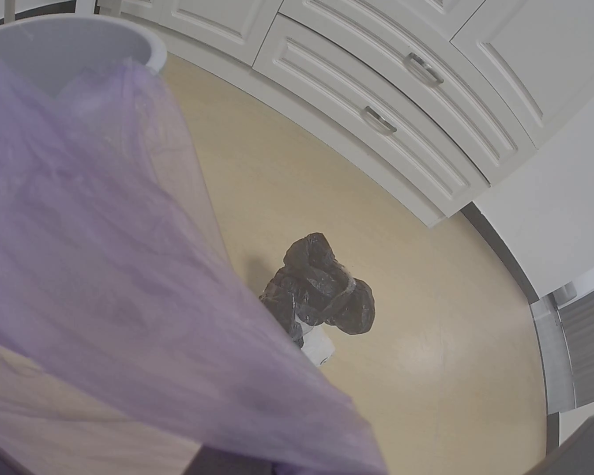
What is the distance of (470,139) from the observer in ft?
1.722

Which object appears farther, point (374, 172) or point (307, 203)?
point (374, 172)

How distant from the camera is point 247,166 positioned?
0.460 m

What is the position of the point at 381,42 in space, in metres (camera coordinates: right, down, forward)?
(0.217, -0.476, 0.444)

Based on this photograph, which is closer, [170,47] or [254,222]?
[254,222]

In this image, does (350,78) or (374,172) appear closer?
(350,78)

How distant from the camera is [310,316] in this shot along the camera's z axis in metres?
0.213

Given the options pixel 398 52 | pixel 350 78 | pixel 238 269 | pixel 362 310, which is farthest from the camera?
pixel 350 78

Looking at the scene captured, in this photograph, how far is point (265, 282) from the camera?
33.8 centimetres

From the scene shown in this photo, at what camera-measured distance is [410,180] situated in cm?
67.9

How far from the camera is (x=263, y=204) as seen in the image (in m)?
0.422

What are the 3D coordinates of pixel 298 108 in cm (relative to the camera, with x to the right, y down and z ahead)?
(1.1, -39.5, 64.8)

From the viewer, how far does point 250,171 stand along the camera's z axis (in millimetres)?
456

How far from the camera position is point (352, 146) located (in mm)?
678

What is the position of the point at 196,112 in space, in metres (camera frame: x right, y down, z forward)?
(-0.238, -0.302, 0.478)

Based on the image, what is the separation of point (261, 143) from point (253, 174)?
12.5cm

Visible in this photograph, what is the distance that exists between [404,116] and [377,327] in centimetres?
54.1

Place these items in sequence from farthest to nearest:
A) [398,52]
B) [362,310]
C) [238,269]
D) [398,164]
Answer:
[398,164]
[398,52]
[238,269]
[362,310]

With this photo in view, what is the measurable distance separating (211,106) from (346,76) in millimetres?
368

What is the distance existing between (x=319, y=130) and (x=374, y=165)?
0.203 m

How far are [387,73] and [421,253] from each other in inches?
20.01

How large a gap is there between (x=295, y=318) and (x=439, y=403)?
17.96 inches

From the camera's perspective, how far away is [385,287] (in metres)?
0.475
